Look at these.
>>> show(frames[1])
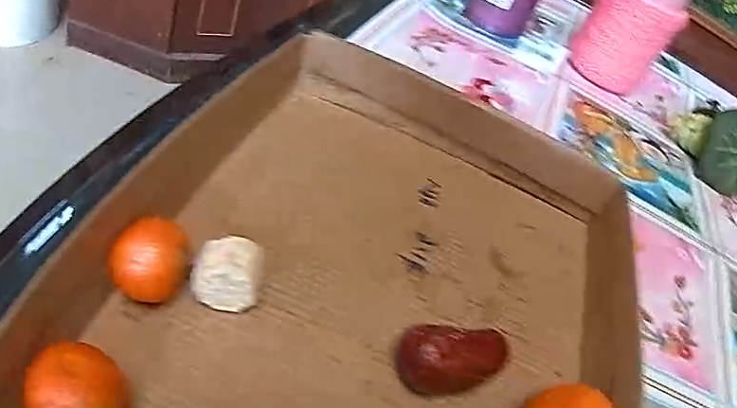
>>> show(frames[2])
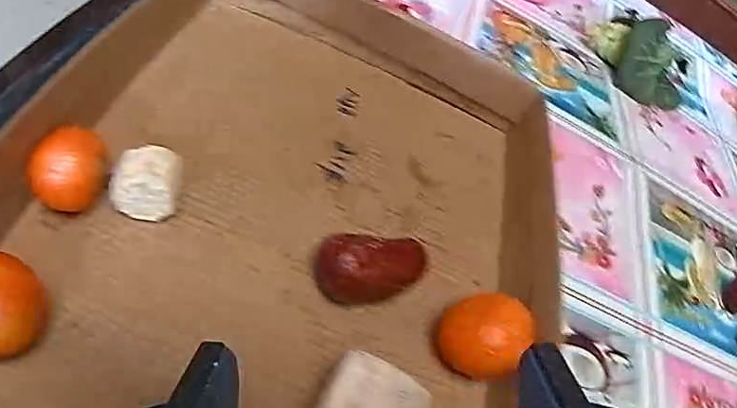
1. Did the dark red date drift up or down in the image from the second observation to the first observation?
down
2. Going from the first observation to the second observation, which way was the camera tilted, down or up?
down
